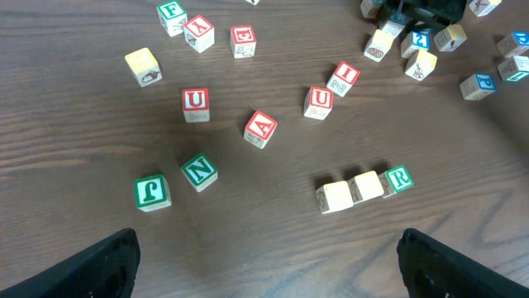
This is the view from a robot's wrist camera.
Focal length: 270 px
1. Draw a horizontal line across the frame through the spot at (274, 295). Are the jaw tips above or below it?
The jaw tips appear above the spot at (274, 295) in the frame.
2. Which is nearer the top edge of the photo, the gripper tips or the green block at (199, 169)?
The green block at (199, 169) is closer to the top edge than the gripper tips.
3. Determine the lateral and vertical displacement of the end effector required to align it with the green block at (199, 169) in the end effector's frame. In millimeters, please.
To line the gripper up with the green block at (199, 169) in its own frame, it should move 71 mm to the left and 74 mm down.
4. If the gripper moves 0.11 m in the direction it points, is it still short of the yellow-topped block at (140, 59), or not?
yes
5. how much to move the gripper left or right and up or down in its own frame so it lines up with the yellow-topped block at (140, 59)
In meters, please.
Go 0.152 m to the left and 0.028 m up.
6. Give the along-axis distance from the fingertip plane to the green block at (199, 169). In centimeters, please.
The green block at (199, 169): 18.0 cm.
